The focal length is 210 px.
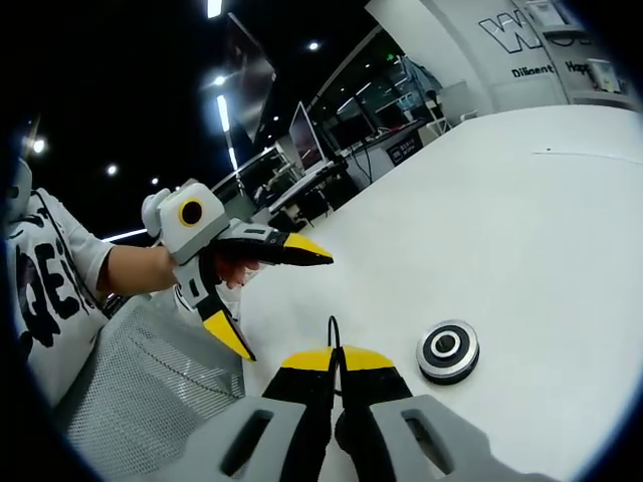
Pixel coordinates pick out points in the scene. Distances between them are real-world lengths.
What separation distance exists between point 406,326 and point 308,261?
0.106 metres

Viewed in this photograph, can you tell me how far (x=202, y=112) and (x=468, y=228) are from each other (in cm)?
345.0

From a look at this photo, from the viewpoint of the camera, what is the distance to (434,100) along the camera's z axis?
62.46 inches

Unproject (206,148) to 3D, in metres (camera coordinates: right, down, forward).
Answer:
(-2.286, -1.819, 3.141)

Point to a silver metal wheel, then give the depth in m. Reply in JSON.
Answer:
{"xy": [448, 350], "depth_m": 0.104}

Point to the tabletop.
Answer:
[522,200]

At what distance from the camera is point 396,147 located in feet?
5.893

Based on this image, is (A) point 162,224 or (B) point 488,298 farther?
(A) point 162,224

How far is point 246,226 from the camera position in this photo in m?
0.226

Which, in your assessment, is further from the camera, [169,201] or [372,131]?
[372,131]

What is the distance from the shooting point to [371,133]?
232.6cm

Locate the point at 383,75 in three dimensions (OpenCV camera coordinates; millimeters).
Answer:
(874, -2814, 2586)

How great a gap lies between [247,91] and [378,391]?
84.5cm

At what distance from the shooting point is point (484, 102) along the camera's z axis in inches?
49.76

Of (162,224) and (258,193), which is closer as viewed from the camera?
(162,224)

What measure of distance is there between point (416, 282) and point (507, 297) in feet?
0.314

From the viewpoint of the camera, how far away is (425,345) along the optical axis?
0.119 meters

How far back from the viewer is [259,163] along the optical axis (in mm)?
4068

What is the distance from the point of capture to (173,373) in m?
0.172
